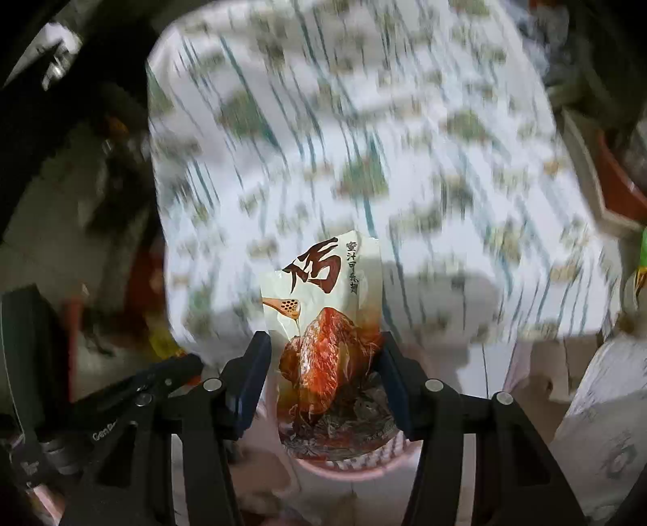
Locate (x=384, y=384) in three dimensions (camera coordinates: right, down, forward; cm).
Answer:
(2.4, 4.5, 8.9)

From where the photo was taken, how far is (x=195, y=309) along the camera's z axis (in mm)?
294

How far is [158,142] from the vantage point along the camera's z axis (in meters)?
0.254

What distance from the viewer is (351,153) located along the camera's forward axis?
29.0 centimetres

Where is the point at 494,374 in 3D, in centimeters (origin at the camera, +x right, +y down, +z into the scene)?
(34.3, 20.5, 38.1)

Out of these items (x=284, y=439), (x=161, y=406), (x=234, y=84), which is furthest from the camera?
(x=234, y=84)

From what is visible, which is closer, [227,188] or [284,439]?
[284,439]

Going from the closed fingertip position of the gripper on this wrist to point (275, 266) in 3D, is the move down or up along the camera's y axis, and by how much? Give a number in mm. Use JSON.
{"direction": "up", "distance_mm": 43}

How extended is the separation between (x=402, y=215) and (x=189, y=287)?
0.290 m

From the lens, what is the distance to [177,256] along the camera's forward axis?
35.4 centimetres

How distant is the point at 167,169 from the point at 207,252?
6.04 inches

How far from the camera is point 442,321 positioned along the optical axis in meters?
0.192

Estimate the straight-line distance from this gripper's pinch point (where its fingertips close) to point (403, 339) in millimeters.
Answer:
118

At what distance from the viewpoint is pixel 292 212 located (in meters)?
0.287

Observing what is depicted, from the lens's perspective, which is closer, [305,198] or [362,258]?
[362,258]

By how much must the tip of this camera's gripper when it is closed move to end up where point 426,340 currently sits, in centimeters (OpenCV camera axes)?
(9.6, 2.8, 8.4)

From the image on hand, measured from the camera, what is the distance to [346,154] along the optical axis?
0.962ft

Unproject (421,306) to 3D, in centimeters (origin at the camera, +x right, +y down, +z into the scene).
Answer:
(8.0, 2.8, 18.9)

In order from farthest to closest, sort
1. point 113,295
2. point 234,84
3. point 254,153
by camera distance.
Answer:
point 113,295
point 254,153
point 234,84

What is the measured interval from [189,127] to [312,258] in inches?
11.70

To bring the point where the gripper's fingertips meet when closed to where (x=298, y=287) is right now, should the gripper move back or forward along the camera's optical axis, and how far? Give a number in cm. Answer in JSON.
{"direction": "back", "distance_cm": 1.9}

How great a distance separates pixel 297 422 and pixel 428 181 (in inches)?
9.43

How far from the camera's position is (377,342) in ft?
0.332

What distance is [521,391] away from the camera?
0.302 metres

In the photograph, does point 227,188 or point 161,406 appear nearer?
point 161,406

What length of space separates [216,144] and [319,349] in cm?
33.3

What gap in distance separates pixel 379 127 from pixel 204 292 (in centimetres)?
32.1
